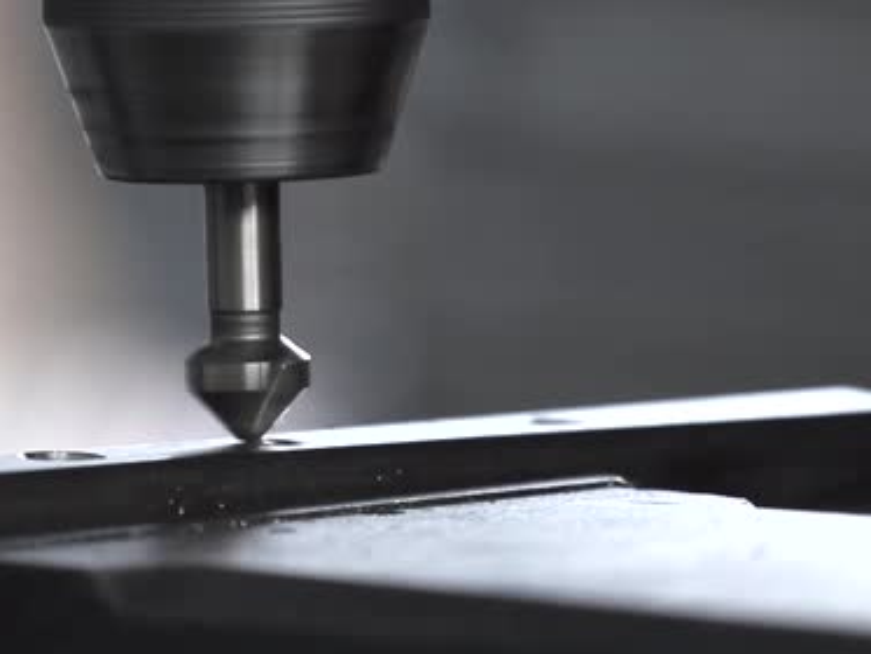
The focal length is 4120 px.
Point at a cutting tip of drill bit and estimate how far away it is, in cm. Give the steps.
Position in the image: (248, 381)
Opposite edges: (190, 388), (309, 374)
Size in pixels = √((309 − 190)² + (388 − 374)²) = 120 px
Real size ≈ 1.6 cm
Distance from the camera = focal length × real size ÷ size in pixels = 4120 × 1.6 ÷ 120 = 54.9 cm
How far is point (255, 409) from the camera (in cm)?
55.0
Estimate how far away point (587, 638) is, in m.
0.430
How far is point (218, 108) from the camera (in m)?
0.519
